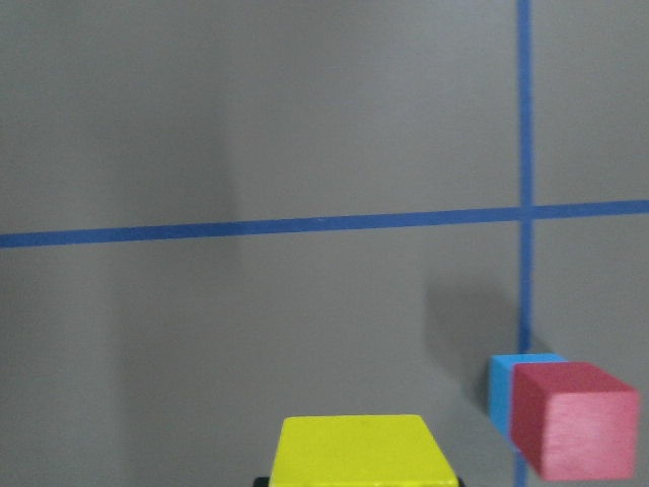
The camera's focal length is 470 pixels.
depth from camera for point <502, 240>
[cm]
34.6

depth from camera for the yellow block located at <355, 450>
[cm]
14.6

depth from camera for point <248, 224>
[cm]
34.2

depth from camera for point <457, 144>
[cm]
34.1

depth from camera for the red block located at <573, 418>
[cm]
26.0

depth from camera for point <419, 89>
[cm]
33.7

